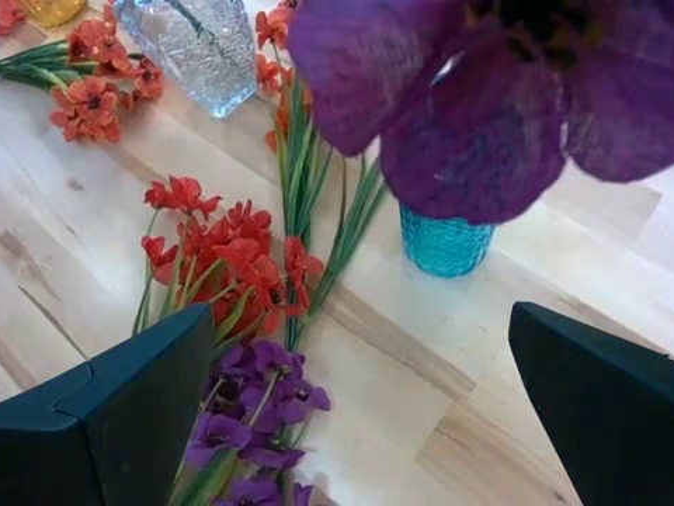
[request] Suppose the image is mirrored across its vertical midline. Is the blue vase seen at (x=447, y=243) then right or left of centre?
[reply] left
[request] Which way does the blue vase seen at (x=447, y=243) travel if it's shoved outward, away from the photo's middle, left or right?
[reply] right
[request] With y pointing up, when moving the mouse from the small purple blossom seen at (x=218, y=433) to the blue vase seen at (x=447, y=243), is the vertical offset negative or positive?
[reply] positive
